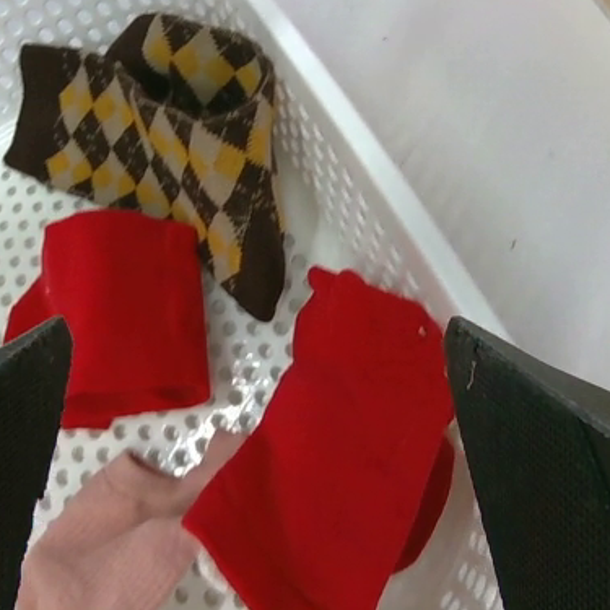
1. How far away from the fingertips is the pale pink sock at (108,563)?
14.0 cm
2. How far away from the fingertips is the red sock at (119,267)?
12.6 cm
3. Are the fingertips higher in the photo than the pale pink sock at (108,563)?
yes
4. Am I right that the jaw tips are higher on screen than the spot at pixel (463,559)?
yes
